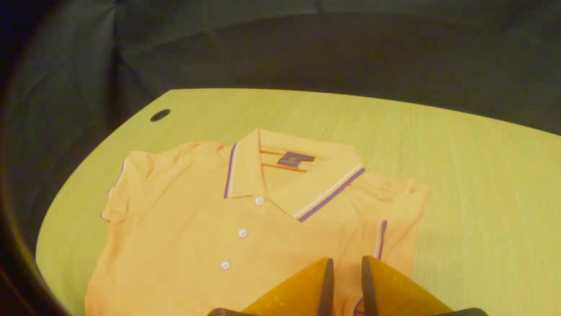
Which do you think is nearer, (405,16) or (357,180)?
(357,180)

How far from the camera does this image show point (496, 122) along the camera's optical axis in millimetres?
283

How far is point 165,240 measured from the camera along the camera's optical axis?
226 mm

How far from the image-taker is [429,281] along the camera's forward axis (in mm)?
140

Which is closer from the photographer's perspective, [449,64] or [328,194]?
[328,194]

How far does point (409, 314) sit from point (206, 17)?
0.67 metres

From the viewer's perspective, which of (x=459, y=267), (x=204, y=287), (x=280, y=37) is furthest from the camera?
(x=280, y=37)

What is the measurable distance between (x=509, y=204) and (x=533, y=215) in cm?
4.1

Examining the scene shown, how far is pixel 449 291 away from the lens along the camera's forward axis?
0.12 metres

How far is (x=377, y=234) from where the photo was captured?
7.38 inches

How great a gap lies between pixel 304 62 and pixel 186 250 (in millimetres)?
422

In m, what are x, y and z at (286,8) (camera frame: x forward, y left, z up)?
(0.375, 0.015, 0.338)

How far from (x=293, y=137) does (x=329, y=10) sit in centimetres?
28.5

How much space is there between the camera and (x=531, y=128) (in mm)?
244

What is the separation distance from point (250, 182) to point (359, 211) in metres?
0.13

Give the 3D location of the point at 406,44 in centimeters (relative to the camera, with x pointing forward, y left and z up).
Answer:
(31.7, -20.4, 23.4)

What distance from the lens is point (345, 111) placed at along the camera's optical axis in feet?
1.24

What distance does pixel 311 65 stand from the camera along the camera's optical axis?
43.4 cm

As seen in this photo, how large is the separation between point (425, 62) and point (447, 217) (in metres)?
0.31

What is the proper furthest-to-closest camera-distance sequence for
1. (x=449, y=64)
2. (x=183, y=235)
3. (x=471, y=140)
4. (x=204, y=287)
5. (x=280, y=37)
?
1. (x=280, y=37)
2. (x=449, y=64)
3. (x=471, y=140)
4. (x=183, y=235)
5. (x=204, y=287)

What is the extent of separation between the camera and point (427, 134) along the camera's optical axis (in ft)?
0.95

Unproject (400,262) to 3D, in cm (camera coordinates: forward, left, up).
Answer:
(16.0, -9.7, -10.4)

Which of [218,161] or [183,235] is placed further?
[218,161]
